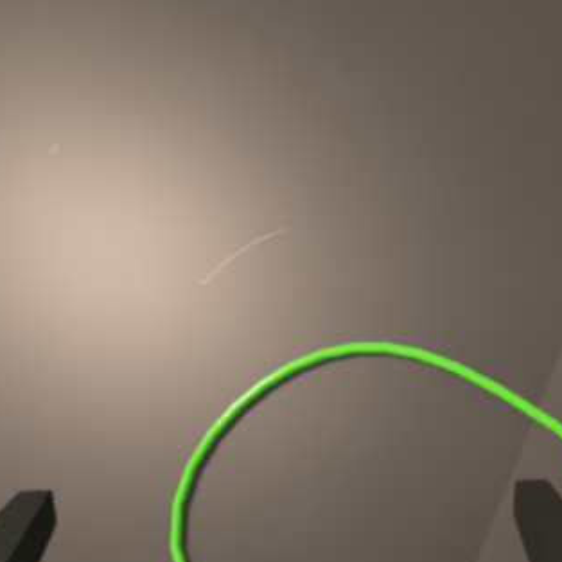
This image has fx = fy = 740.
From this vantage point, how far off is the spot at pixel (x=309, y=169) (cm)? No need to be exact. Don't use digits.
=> Twenty-eight centimetres
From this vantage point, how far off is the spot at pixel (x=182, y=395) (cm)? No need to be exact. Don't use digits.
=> Twenty-seven centimetres
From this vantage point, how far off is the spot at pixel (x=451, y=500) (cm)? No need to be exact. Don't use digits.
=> Twenty-three centimetres
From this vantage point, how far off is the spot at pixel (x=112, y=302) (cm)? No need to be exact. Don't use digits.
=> Thirty centimetres
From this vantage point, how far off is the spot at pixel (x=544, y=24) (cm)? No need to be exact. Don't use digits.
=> Twenty-seven centimetres
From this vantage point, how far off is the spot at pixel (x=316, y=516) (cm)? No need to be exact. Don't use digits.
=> Twenty-five centimetres
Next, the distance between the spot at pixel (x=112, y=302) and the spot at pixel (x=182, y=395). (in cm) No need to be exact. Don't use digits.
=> Five centimetres
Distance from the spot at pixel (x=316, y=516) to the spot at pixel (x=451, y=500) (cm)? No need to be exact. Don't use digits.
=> Four centimetres
